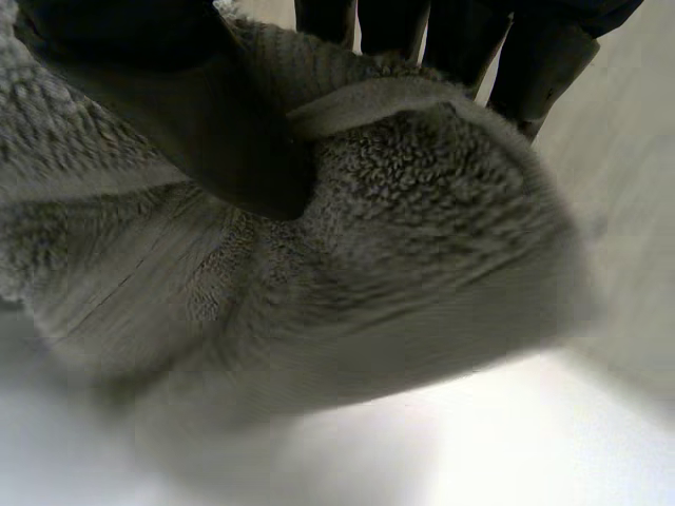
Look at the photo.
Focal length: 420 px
Is it the case that the surface at column 657, row 349 lies farther from the camera than the surface at column 569, row 416?
Yes

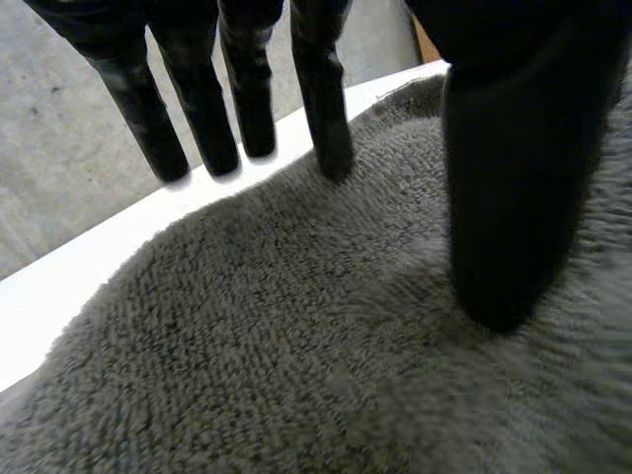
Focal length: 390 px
Is it the case that the surface at column 88, row 88 lies farther from the camera than the surface at column 360, row 83?
No

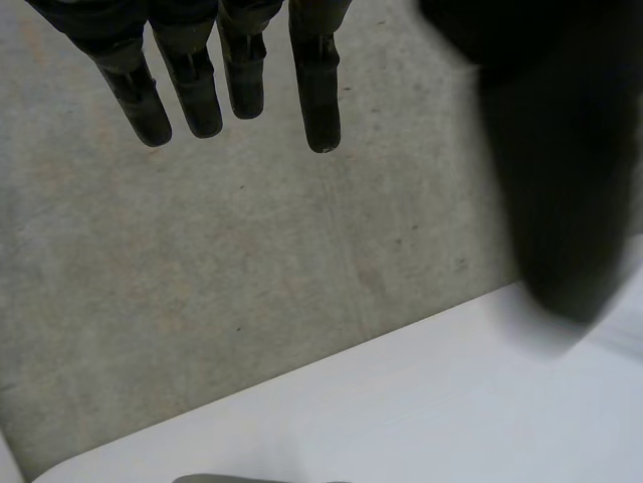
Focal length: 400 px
Is it the case that the surface at column 603, row 386 lies farther from the camera than the surface at column 94, row 129?
No

